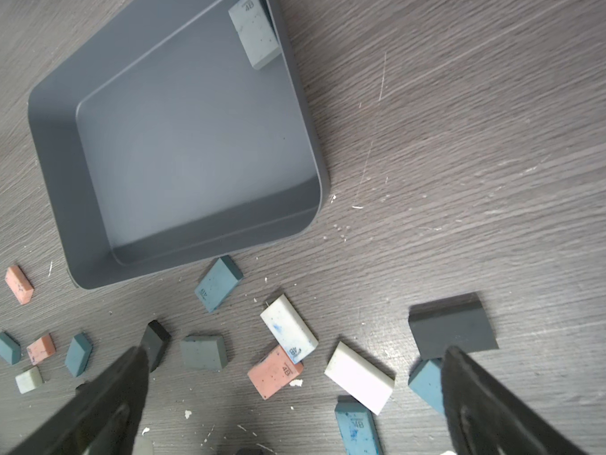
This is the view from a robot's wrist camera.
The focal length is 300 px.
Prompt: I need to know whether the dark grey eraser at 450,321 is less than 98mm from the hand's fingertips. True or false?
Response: false

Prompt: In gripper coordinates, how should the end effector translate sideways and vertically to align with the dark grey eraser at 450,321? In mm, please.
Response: 92mm to the right and 65mm down

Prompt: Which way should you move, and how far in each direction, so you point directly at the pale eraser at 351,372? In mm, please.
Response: 36mm to the right and 119mm down

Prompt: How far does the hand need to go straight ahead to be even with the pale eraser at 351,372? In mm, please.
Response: about 77mm

